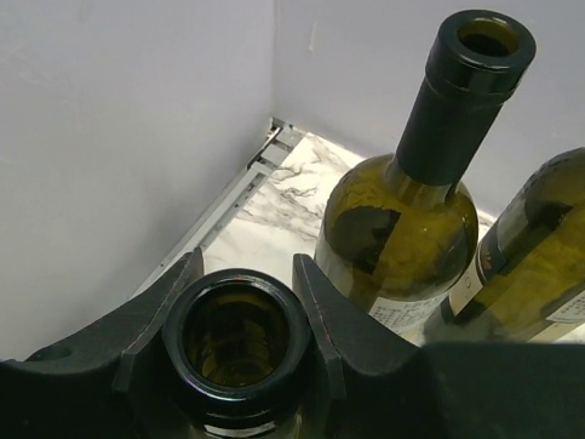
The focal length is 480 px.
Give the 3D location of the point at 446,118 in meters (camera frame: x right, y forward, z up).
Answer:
(0.051, 0.159, 0.034)

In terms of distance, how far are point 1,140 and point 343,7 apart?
285 mm

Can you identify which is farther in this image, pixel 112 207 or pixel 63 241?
pixel 112 207

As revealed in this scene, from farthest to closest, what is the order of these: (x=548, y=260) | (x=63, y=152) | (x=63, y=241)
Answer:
(x=63, y=241)
(x=63, y=152)
(x=548, y=260)

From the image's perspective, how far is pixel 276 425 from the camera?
96 mm

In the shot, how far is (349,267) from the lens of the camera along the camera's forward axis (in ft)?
0.755

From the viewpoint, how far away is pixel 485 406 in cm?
3.3

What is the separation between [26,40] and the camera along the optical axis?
8.49 inches

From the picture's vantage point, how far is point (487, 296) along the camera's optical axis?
0.300 meters

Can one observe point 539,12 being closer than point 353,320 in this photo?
No

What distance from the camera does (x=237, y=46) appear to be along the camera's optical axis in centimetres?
39.7

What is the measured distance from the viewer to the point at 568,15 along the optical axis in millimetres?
312

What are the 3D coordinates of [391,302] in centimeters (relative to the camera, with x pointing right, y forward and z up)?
(4.7, 22.7, -3.9)

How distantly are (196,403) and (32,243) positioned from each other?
0.243m

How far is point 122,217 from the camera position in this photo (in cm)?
36.0

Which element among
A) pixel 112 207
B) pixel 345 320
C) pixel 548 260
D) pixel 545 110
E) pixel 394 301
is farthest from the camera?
pixel 545 110

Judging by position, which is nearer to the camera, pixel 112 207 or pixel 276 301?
pixel 276 301

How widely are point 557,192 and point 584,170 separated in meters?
0.015

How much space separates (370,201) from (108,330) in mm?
149

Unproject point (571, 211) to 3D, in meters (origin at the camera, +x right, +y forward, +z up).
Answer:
(0.134, 0.233, 0.004)

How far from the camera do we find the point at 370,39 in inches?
15.84

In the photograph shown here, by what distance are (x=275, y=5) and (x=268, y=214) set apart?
19.1cm

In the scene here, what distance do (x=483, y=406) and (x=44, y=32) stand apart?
0.255 metres
